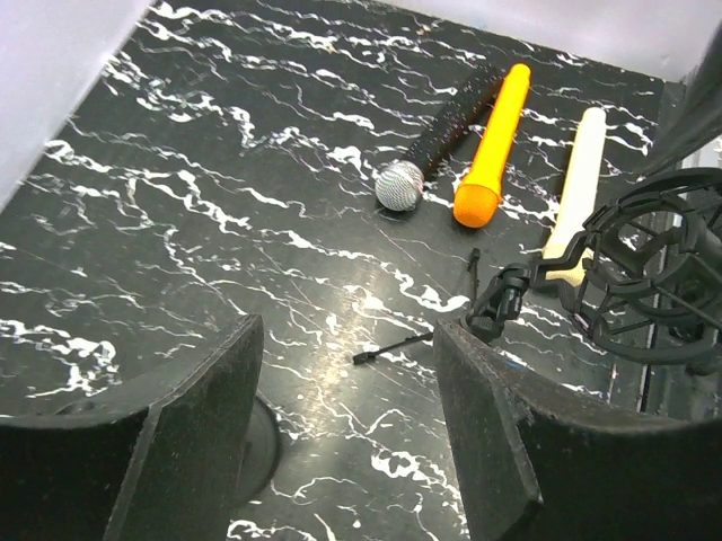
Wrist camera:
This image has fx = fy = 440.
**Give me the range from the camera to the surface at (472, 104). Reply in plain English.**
Relative to the camera, the surface at (472, 104) sits at a depth of 53.2 centimeters.

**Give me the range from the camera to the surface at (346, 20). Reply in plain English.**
Relative to the camera, the surface at (346, 20) sits at a depth of 61.5 centimeters.

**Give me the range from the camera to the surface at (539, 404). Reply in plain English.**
Relative to the camera, the surface at (539, 404) sits at a depth of 7.7 centimeters.

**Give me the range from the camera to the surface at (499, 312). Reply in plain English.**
Relative to the camera, the surface at (499, 312) sits at a depth of 28.4 centimeters.

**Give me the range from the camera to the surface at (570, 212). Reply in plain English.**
Relative to the camera, the surface at (570, 212) sits at a depth of 47.3 centimeters.

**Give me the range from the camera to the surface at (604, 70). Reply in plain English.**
Relative to the camera, the surface at (604, 70) sits at a depth of 58.3 centimeters.

